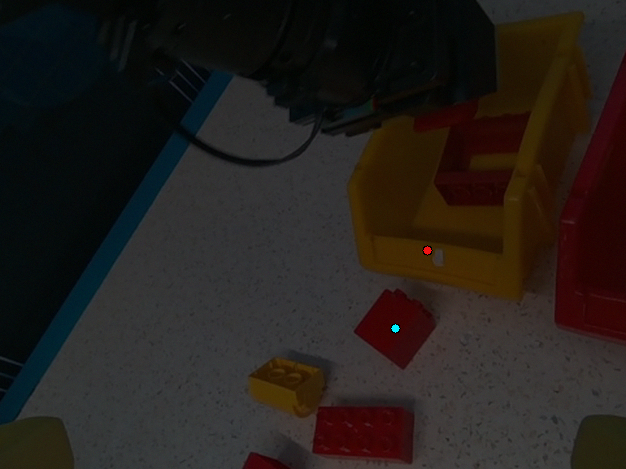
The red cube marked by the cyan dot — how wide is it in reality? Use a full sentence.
The width across the red cube marked by the cyan dot works out to 43 millimetres.
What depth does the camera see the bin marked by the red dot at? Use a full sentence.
Measured from the camera, the bin marked by the red dot is 334 millimetres away.
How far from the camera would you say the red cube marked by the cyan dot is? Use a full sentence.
The depth at the red cube marked by the cyan dot is 335 millimetres.
